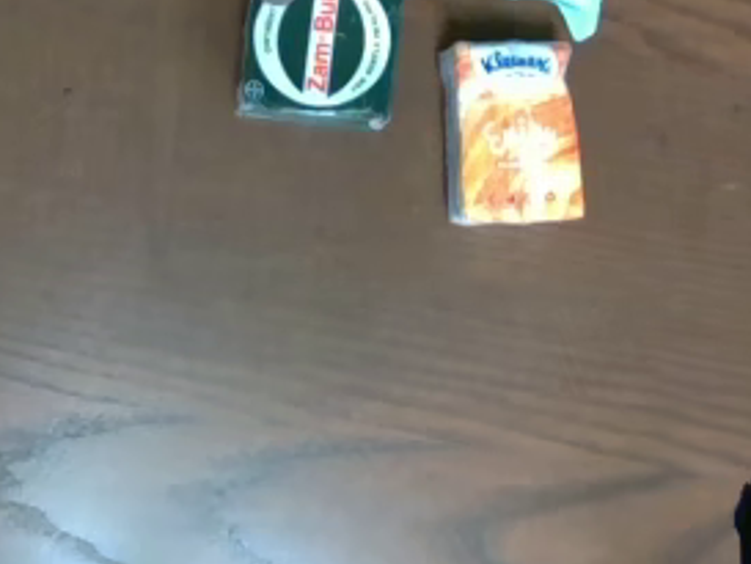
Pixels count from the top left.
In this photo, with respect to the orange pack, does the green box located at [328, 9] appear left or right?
Left
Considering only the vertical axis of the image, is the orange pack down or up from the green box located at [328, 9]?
Down
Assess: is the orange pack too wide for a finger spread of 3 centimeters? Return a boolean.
True
